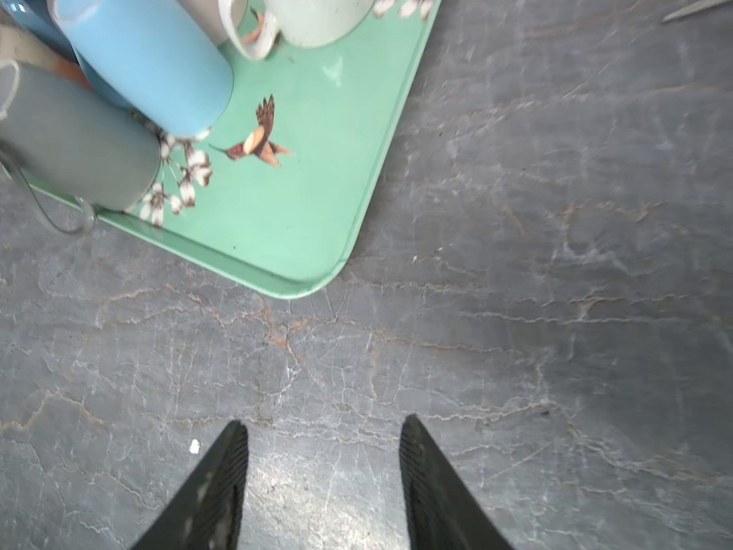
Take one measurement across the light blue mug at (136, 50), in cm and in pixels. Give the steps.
Real span ≈ 7.4 cm
Edge pixels: (106, 80), (182, 6)
Span in pixels = √((182 − 106)² + (80 − 6)²) = 106 px
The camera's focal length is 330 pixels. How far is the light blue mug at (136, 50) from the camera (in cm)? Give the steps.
Depth = focal length × real span / span in pixels = 330 × 7.4 / 106 = 23.0 cm
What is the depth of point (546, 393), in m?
0.17
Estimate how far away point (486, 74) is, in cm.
21.6
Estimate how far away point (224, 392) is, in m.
0.23
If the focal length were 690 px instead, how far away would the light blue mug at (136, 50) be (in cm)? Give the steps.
Depth = focal length × real span / span in pixels = 690 × 7.4 / 106 = 48.2 cm
